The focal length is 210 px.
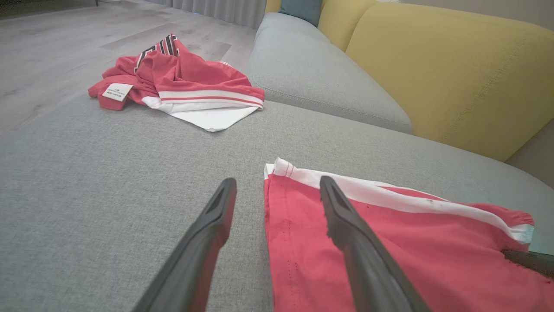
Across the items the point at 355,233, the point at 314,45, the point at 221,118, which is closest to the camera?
the point at 355,233

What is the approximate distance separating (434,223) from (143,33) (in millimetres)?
2321

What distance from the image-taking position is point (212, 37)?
215.1 centimetres

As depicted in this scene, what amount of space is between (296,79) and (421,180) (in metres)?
0.441

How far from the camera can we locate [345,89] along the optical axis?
648 millimetres

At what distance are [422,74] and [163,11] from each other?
124.68 inches

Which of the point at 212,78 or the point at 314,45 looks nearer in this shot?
the point at 212,78

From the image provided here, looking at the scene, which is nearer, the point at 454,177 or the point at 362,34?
the point at 454,177

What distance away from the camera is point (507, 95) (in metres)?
0.518

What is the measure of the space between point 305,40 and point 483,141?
3.005 ft

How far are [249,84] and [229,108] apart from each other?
0.072m

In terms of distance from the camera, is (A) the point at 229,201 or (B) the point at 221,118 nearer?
(A) the point at 229,201

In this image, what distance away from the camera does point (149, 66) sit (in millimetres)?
288

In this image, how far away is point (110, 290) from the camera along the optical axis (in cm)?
13.4

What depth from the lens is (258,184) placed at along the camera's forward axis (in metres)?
0.225

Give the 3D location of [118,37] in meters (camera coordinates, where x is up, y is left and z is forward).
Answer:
(0.957, 1.181, 1.522)

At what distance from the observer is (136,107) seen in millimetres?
289

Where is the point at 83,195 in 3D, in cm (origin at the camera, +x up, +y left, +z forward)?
(-2.5, 16.5, 17.5)

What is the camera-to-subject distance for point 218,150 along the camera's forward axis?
0.824ft

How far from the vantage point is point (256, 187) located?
0.726ft

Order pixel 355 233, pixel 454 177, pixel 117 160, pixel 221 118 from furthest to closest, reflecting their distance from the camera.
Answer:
pixel 454 177
pixel 221 118
pixel 117 160
pixel 355 233

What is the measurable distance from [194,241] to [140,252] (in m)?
0.120

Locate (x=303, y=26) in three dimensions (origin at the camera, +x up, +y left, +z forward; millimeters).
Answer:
(1175, -226, 1761)
